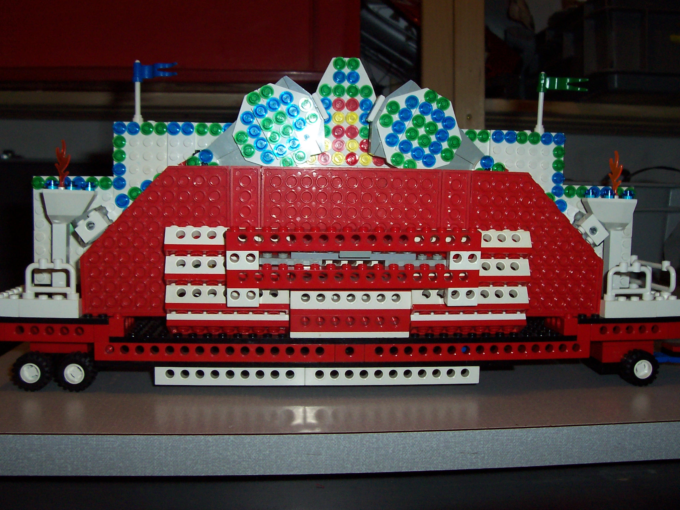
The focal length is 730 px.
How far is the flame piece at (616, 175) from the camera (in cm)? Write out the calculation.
Endpoints: (617, 150), (614, 193)
Real size ≈ 2.5 cm
Apparent size = √((617 - 614)² + (193 - 150)²) = 43 px
Distance from the camera = focal length × real size / apparent size = 730 × 2.5 / 43 = 42.4 cm
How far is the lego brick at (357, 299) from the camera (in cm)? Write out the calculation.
Endpoints: (289, 300), (410, 300)
Real size ≈ 6.5 cm
Apparent size = 410 - 289 = 121 px
Distance from the camera = focal length × real size / apparent size = 730 × 6.5 / 121 = 39.2 cm
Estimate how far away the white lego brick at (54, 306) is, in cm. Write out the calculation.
Endpoints: (19, 308), (81, 308)
Real size ≈ 3.3 cm
Apparent size = 81 - 19 = 62 px
Distance from the camera = focal length × real size / apparent size = 730 × 3.3 / 62 = 38.9 cm
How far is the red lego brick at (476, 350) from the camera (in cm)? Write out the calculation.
Endpoints: (364, 353), (589, 350)
Real size ≈ 12.5 cm
Apparent size = √((589 - 364)² + (353 - 350)²) = 225 px
Distance from the camera = focal length × real size / apparent size = 730 × 12.5 / 225 = 40.6 cm
